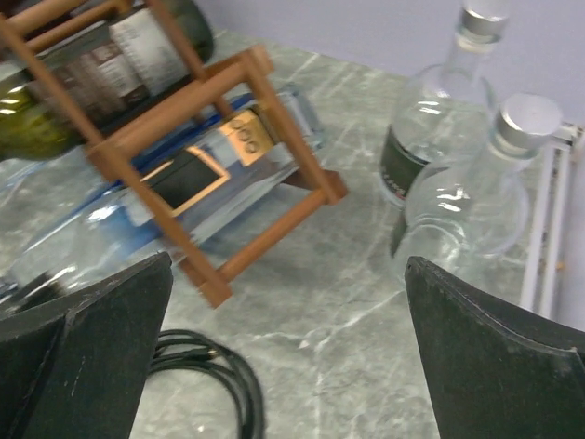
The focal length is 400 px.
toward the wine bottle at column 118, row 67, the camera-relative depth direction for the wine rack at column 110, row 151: farther
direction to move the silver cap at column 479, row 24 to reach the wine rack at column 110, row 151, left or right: left
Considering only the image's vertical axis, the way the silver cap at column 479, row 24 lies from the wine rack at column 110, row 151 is up.
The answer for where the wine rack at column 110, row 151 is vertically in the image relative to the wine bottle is down.
